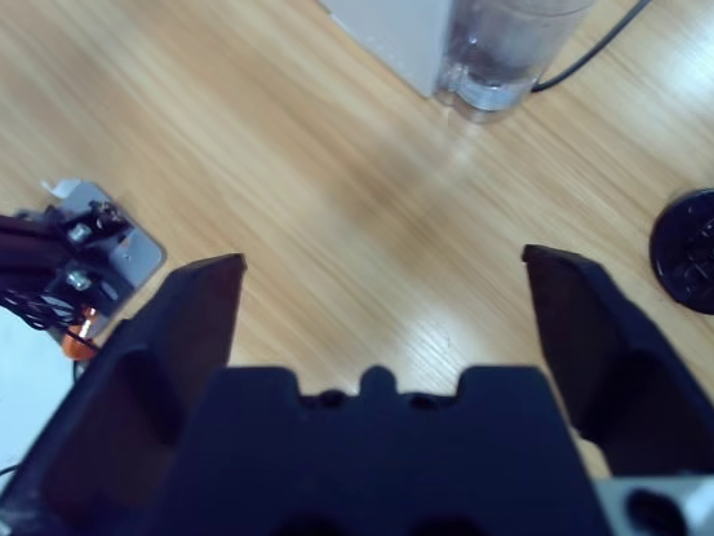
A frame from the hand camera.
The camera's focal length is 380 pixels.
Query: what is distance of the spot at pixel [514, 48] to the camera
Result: Approx. 24 cm.
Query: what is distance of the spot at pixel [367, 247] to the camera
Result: Approx. 35 cm.
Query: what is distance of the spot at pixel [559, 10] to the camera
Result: Approx. 20 cm.
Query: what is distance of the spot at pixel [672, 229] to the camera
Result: Approx. 32 cm.
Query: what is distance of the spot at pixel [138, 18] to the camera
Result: Approx. 39 cm.
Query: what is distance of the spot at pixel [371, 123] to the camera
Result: Approx. 36 cm.
